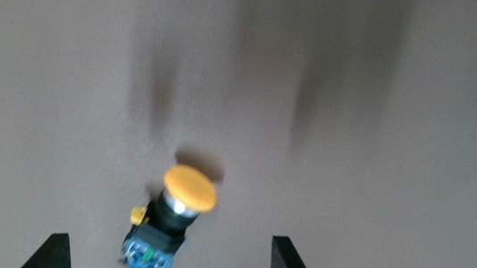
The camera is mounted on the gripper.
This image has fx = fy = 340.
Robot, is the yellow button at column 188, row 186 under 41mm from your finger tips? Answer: No.
